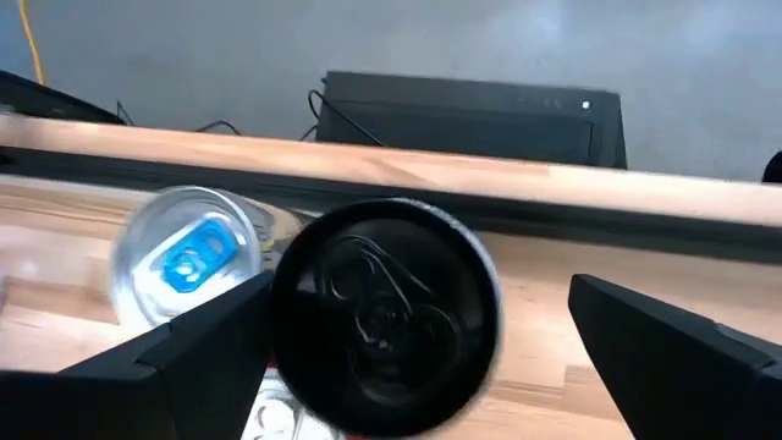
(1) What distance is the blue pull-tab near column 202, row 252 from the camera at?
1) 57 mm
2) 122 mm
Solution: 2) 122 mm
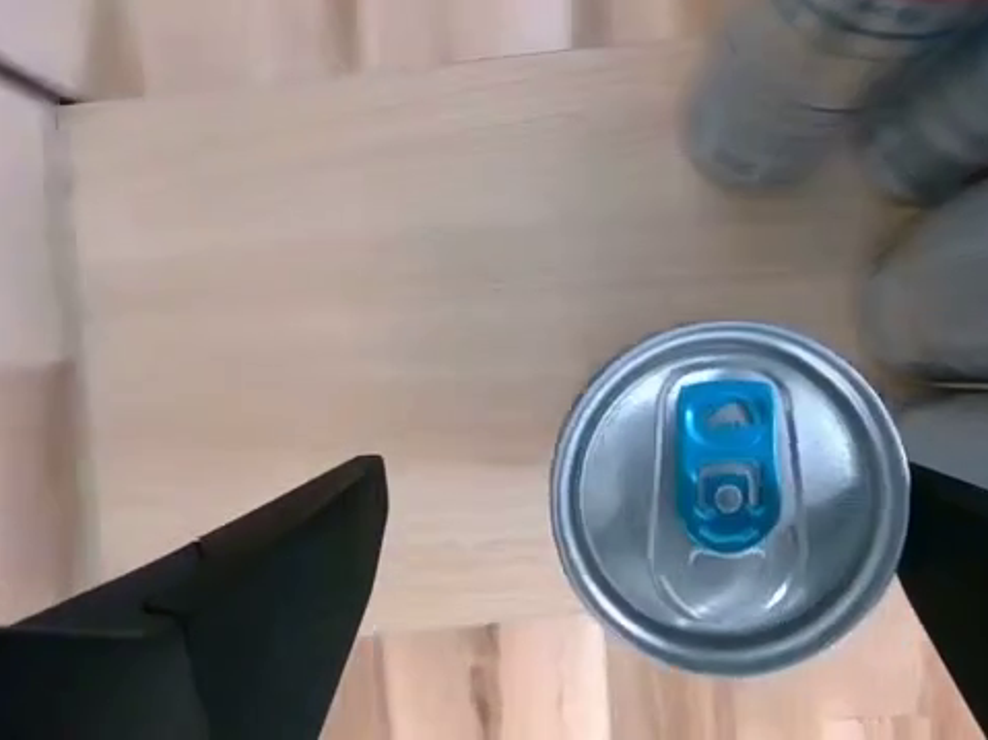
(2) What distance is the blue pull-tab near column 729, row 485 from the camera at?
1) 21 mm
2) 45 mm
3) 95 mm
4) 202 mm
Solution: 3) 95 mm
